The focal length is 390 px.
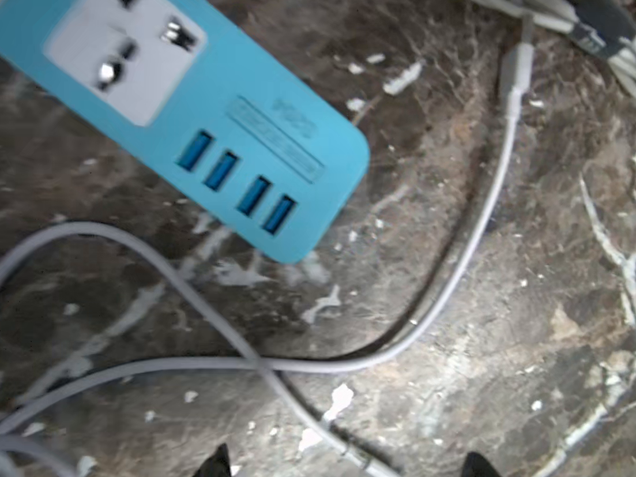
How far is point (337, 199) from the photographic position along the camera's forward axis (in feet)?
0.416

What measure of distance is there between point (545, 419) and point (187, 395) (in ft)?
0.515

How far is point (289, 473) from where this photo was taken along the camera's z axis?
0.158 m

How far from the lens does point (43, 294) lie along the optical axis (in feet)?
0.483

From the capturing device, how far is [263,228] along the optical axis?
0.413ft

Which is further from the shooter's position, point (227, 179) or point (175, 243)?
point (175, 243)

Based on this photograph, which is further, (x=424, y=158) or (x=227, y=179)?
(x=424, y=158)

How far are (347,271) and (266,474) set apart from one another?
84mm

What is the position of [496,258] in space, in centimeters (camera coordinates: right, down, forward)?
(7.8, 0.8, 16.5)

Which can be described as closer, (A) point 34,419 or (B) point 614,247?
(A) point 34,419

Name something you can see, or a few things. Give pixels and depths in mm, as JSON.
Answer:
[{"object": "teal power strip", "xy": [128, 66], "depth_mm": 120}]

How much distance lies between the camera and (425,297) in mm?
162

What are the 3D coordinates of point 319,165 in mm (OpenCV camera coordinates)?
(1, -22, 126)

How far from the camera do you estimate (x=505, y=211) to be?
0.541 feet

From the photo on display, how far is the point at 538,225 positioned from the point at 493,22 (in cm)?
8.3

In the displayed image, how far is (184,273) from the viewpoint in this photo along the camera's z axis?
0.152 m

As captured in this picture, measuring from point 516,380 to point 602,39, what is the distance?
137 millimetres

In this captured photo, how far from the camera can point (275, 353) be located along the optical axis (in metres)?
0.157
